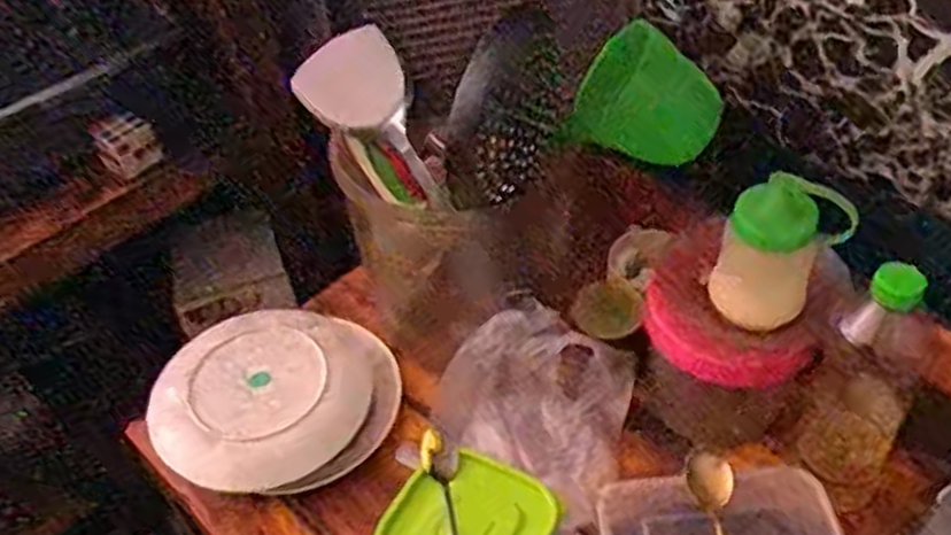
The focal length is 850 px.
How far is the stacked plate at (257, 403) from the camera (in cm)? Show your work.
Edges: (146, 406), (400, 404)
True span ≈ 23.3 cm
Apparent span = √((400 − 146)² + (406 − 404)²) = 254 px
Distance = focal length × true span ÷ apparent span = 850 × 23.3 ÷ 254 = 78.0 cm
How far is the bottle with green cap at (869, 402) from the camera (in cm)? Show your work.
Edges: (912, 265), (828, 489)
True span ≈ 18.7 cm
Apparent span = √((912 − 828)² + (489 − 265)²) = 239 px
Distance = focal length × true span ÷ apparent span = 850 × 18.7 ÷ 239 = 66.5 cm
